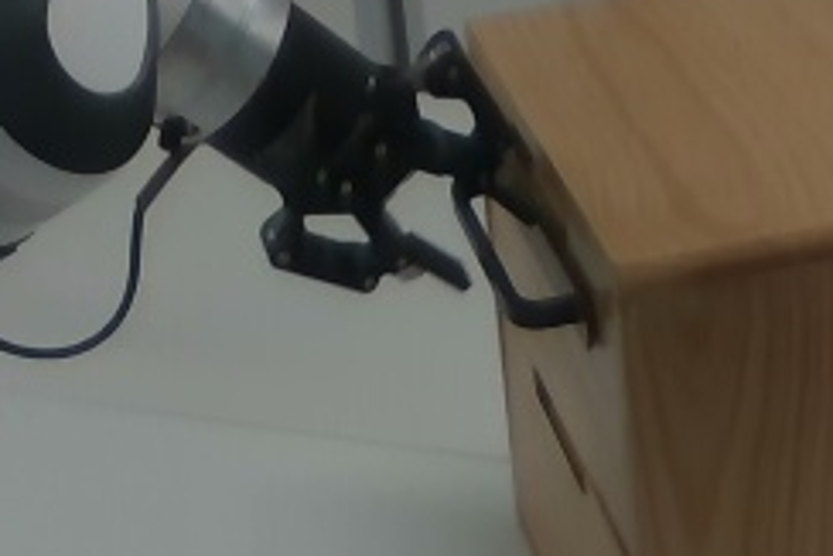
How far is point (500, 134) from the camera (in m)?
0.98
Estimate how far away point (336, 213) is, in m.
0.99
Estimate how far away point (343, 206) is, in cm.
97.6
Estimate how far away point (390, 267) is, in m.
1.02
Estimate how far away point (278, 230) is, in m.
0.99
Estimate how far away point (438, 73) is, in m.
0.96
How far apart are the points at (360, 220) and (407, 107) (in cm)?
6.0
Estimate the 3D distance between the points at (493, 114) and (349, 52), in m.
0.08
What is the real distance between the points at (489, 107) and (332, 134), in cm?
8.4
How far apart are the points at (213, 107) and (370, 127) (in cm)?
9.3
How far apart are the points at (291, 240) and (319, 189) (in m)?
0.04
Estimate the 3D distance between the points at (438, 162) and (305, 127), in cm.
8.0
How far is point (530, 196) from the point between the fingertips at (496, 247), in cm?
3.6
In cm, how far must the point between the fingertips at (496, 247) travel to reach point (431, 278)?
3.8
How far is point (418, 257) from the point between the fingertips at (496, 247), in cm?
4.4
